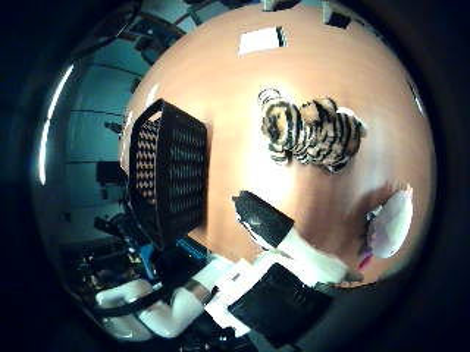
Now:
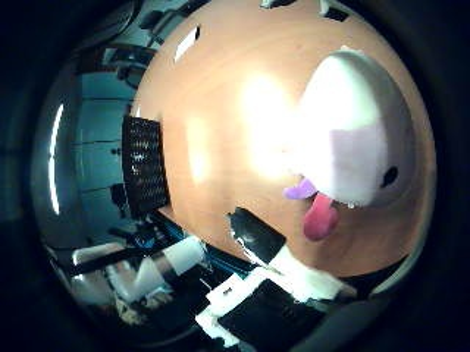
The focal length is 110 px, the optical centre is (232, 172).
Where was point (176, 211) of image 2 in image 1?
[210, 237]
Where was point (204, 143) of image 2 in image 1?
[298, 193]
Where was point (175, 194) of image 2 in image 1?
[219, 220]
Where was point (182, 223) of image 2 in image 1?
[218, 248]
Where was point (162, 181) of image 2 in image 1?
[198, 200]
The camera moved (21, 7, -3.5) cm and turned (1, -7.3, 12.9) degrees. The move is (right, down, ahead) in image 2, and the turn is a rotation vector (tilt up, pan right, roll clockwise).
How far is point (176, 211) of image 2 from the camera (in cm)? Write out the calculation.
In image 1: (210, 237)
Lens distortion: too large to triangulate
Depth ≈ 33.6 cm
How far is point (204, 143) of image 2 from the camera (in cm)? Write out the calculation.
In image 1: (298, 193)
Lens distortion: too large to triangulate
Depth ≈ 20.8 cm
